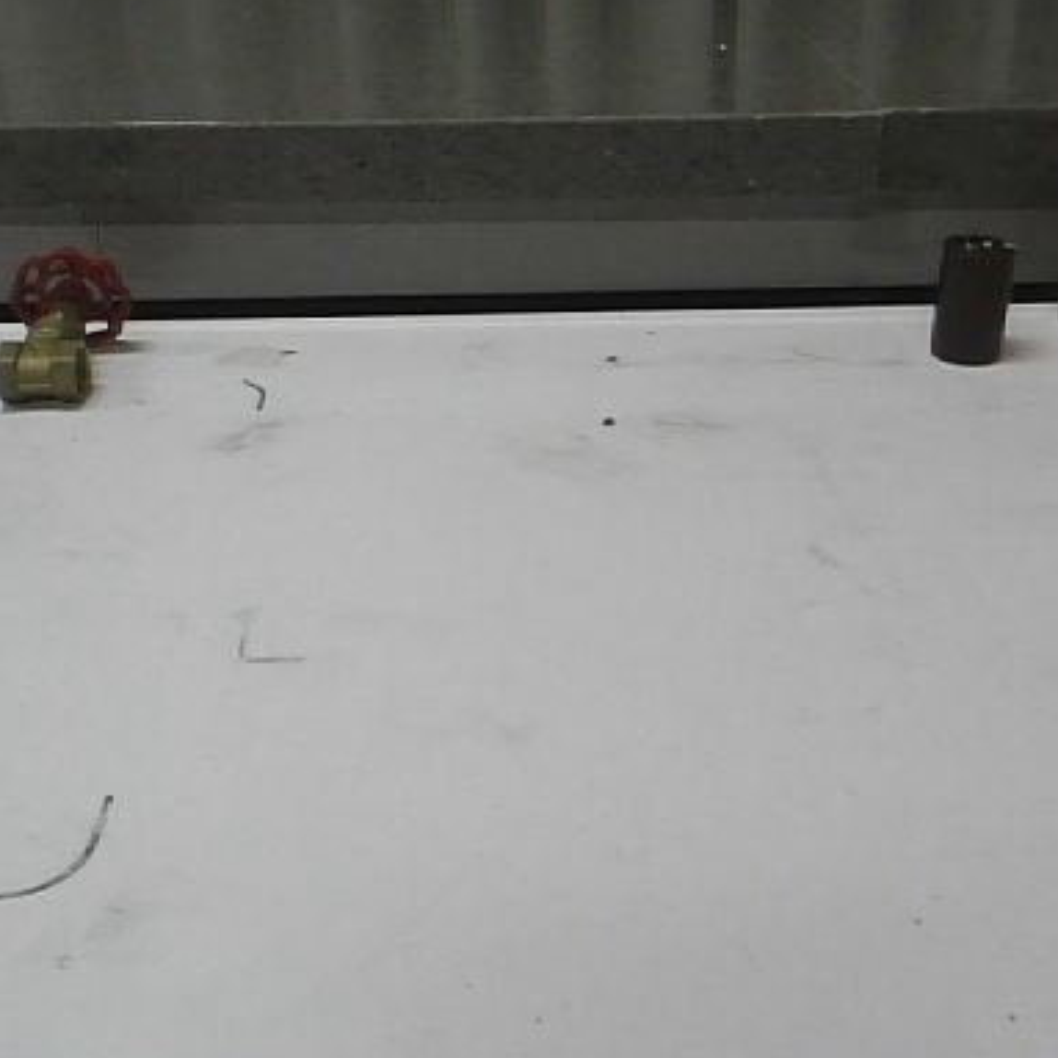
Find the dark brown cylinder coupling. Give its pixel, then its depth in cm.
(970, 305), 57.8 cm
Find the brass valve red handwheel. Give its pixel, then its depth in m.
(73, 305), 0.603 m
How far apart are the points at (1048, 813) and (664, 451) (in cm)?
21.7
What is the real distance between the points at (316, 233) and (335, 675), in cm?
30.6
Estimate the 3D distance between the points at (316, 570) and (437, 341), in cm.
20.5
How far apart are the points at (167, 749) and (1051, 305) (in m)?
0.461
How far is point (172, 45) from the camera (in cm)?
132.0
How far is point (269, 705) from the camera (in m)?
0.384
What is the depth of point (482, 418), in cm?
55.5
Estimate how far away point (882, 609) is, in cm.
42.3
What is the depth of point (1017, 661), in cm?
39.9
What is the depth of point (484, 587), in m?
0.439
